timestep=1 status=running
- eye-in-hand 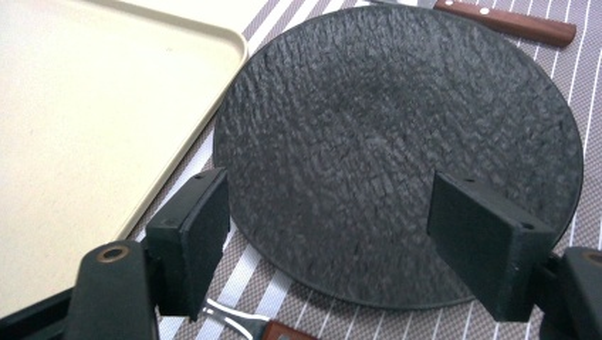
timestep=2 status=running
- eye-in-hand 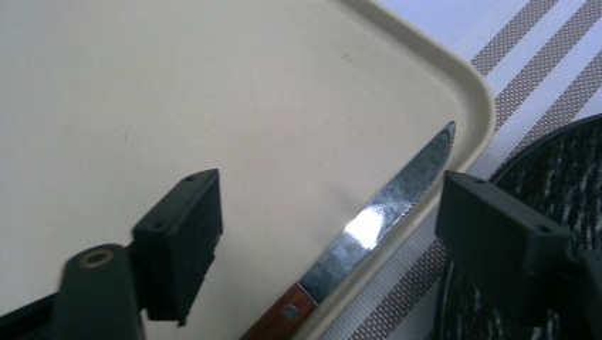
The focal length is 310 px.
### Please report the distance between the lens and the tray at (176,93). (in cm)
17.0 centimetres

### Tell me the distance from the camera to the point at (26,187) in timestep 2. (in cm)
16.0 centimetres

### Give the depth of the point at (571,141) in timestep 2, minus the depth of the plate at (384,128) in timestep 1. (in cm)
-7.0 centimetres

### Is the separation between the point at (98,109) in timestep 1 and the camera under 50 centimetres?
yes

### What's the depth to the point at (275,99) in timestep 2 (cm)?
16.5 centimetres

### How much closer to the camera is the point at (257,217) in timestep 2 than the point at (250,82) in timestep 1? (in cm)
6.6 centimetres

